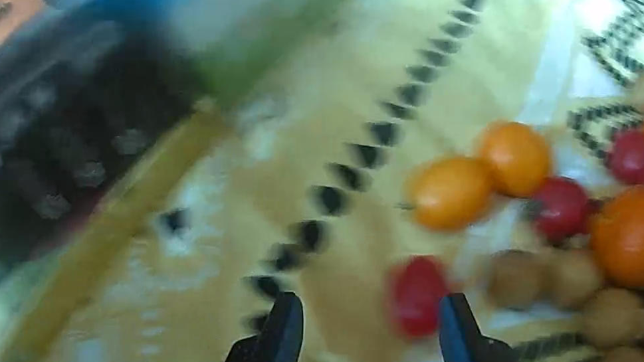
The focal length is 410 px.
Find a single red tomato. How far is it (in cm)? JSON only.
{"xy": [418, 295], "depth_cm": 14.1}
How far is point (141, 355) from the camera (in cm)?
16.4
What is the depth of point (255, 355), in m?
0.085
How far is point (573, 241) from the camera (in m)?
0.148
